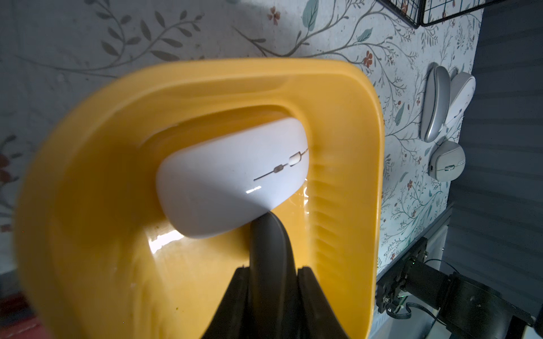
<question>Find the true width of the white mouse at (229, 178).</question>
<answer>50 millimeters</answer>
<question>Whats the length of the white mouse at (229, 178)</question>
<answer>100 millimeters</answer>
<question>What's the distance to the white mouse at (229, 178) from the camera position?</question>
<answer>105 millimeters</answer>
